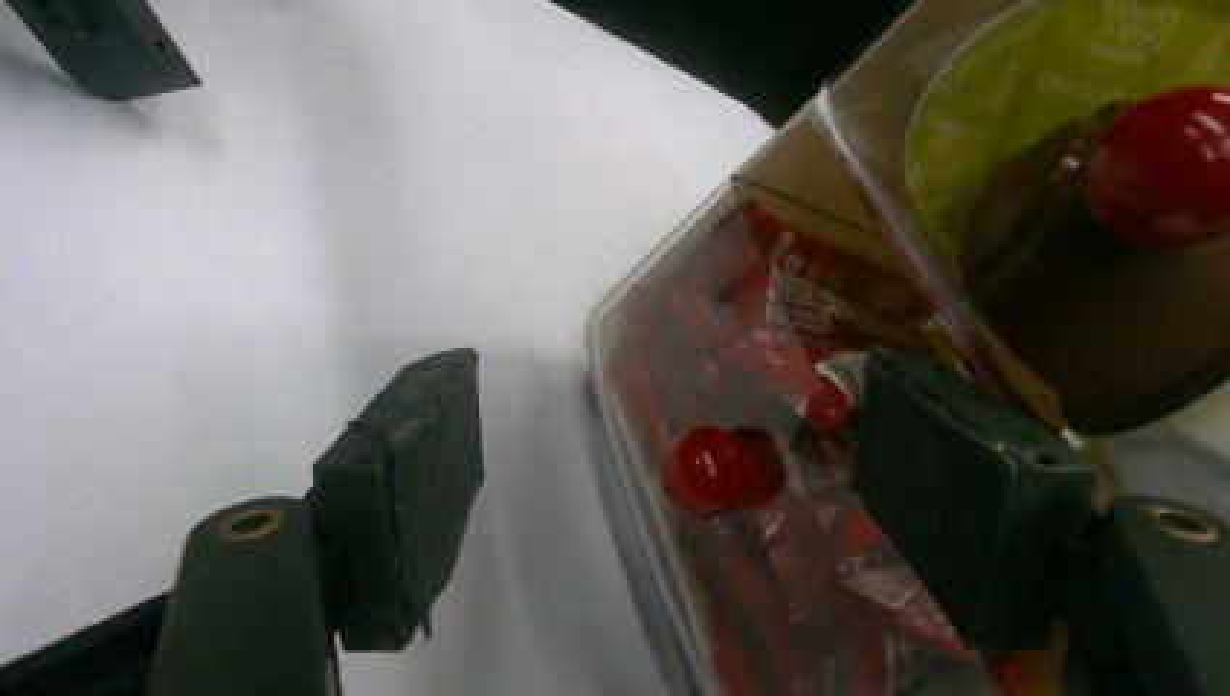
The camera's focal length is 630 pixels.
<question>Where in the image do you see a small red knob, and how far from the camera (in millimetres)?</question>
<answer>column 720, row 468, 118 millimeters</answer>
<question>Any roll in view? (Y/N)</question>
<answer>N</answer>
